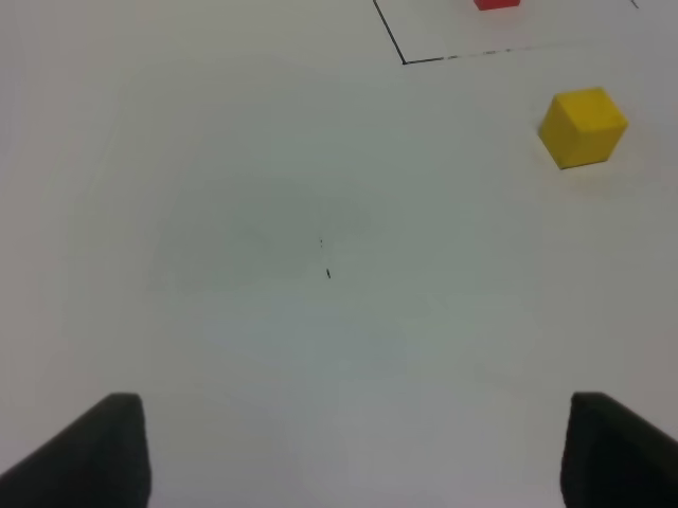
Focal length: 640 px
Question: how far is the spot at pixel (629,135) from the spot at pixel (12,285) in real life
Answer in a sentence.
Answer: I get 44.6 cm.

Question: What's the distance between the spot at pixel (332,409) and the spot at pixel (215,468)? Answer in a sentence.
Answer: It's about 6.9 cm.

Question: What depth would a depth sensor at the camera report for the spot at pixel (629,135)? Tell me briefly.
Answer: About 49.7 cm from the camera.

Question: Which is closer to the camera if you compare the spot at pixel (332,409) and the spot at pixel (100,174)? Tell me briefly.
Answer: Going with the spot at pixel (332,409).

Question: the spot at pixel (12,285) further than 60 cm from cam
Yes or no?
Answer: no

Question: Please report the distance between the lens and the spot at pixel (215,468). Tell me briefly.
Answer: Approximately 33.6 cm.

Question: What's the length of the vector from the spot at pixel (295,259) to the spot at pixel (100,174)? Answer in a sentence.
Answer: The distance is about 15.1 cm.

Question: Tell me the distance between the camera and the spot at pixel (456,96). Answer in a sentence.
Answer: It's about 51.2 cm away.

